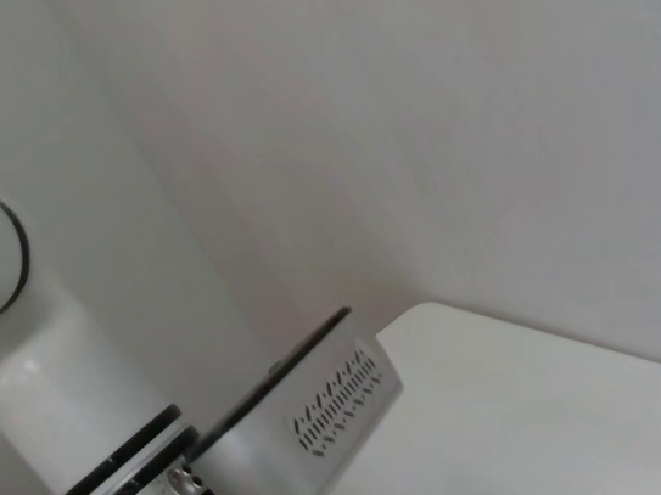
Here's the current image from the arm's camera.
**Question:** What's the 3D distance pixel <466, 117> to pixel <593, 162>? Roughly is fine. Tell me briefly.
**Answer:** 4in

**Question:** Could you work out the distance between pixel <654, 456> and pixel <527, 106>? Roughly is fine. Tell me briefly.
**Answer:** Roughly 9in.

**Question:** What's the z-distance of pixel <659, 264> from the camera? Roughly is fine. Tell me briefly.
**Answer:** Approximately 18in.

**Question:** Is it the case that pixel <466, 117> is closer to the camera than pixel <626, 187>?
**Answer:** nope

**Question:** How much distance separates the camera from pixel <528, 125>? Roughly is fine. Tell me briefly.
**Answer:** Its depth is about 19in.

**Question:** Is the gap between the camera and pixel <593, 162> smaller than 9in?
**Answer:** nope

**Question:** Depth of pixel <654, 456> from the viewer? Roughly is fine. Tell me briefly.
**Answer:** 19in, roughly.

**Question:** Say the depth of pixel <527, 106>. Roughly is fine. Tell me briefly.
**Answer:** I'd estimate 18in.

